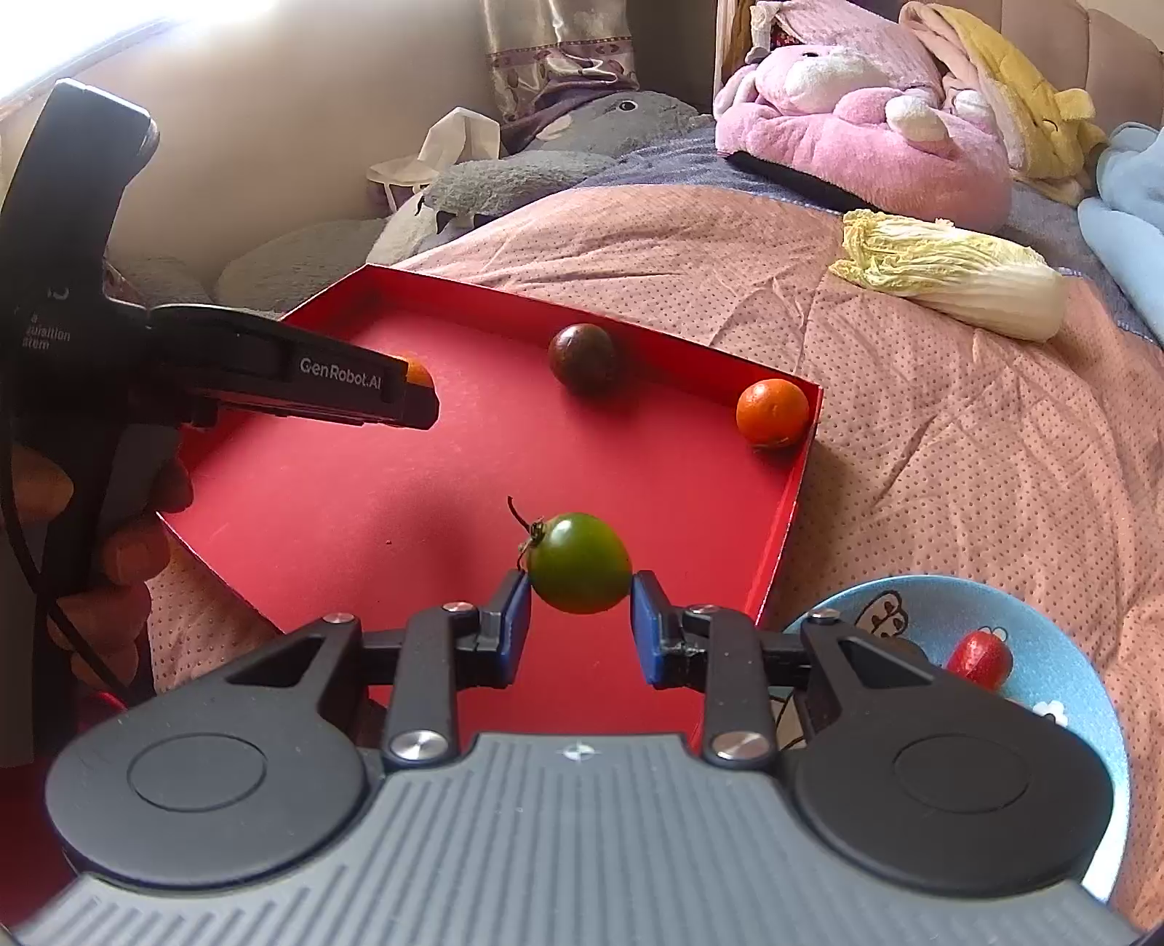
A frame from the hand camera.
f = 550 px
[request] If the arm swaps the places of the napa cabbage and the small orange at <772, 412>, which way does the small orange at <772, 412> travel in the image, right or left?
[reply] right
[request] If things can only be pushed leftward in the camera's view, which of the napa cabbage or the dark brown fruit at <584, 359> should be pushed to widen the gap between them?
[reply] the dark brown fruit
[request] If the small orange at <772, 412> were shoved straight toward the red fruit at <979, 659>, which way would it slide in the camera's view, left or right?
[reply] right
[request] If this photo were converted to a disparity image with closer points shown lighter, which would be darker, the napa cabbage or the red fruit at <979, 659>?
[reply] the napa cabbage
[request] With one ping from a sonar on the camera, would it pick up the echo off the small orange at <772, 412> after the one off the red fruit at <979, 659>?
[reply] yes
